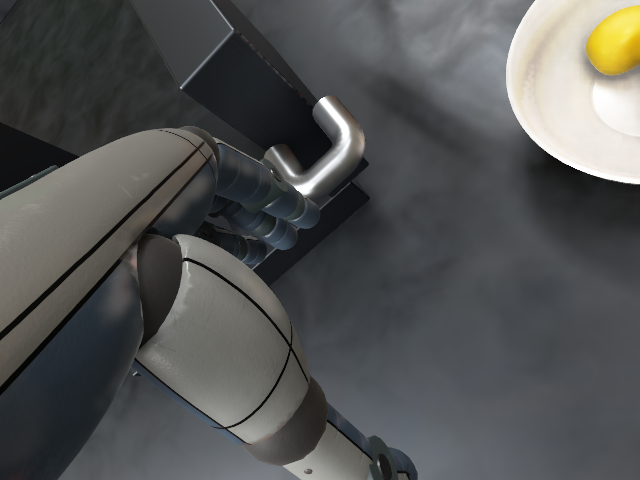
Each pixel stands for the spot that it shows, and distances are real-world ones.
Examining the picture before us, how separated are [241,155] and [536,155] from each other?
0.25 metres

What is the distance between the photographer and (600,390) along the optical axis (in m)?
0.26

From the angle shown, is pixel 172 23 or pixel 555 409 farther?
pixel 555 409

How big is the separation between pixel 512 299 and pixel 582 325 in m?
0.04

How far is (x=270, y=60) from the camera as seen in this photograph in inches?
9.55

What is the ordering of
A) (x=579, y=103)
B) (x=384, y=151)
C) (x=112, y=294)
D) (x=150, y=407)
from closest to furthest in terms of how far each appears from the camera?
(x=112, y=294) → (x=579, y=103) → (x=384, y=151) → (x=150, y=407)

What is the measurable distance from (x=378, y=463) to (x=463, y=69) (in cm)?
33.4

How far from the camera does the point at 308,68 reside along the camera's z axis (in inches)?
17.71

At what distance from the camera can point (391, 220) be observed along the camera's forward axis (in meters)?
0.36

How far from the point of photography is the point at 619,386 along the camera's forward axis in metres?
0.26

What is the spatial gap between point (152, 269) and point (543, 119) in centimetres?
30.0

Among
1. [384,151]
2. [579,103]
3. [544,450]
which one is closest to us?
[544,450]

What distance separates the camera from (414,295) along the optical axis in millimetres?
335

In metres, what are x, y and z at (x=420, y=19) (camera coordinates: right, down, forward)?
(0.091, -0.200, 0.397)

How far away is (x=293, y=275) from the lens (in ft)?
1.29

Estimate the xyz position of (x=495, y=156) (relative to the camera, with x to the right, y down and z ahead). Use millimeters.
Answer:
(133, -63, 331)

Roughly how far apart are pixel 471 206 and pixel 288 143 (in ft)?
0.49

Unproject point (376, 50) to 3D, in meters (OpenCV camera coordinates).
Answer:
(0.053, -0.178, 0.413)

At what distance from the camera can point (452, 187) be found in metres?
0.34

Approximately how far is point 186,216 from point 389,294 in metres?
0.27

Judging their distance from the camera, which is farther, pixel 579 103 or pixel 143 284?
pixel 579 103

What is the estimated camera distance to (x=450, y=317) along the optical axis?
0.32 meters

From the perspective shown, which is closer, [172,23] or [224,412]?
[224,412]
